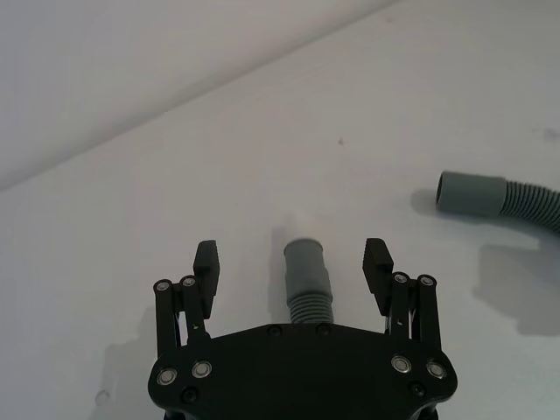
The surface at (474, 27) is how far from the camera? 49.4 centimeters
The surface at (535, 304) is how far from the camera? 20.5 centimeters
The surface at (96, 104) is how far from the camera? 29.1 centimeters
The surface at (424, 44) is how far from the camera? 44.7 centimeters
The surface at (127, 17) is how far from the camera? 27.2 centimeters
